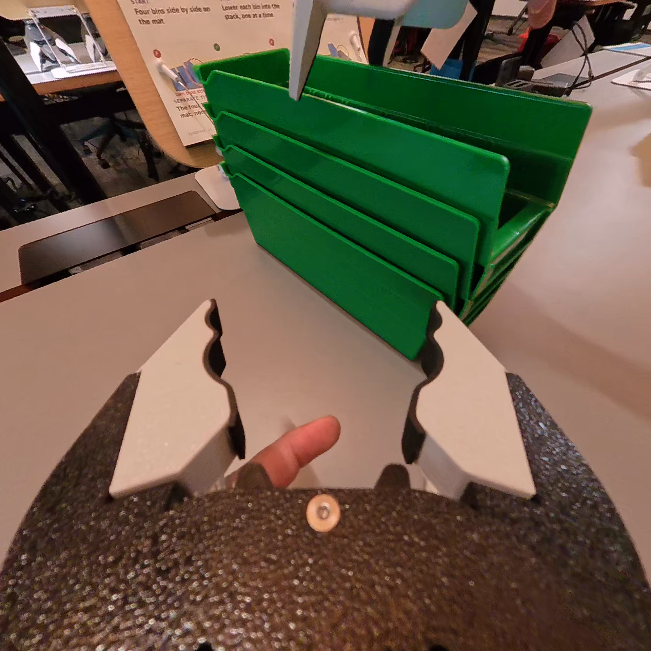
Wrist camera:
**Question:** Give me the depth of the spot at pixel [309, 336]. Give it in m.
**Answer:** 0.282 metres

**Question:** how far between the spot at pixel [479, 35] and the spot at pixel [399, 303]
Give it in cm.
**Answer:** 384.7 centimetres

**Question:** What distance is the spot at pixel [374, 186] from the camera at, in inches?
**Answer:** 6.6 inches

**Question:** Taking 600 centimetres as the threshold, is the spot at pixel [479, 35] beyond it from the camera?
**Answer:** No

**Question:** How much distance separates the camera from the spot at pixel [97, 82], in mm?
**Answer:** 1042 millimetres

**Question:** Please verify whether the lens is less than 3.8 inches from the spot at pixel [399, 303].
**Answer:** No

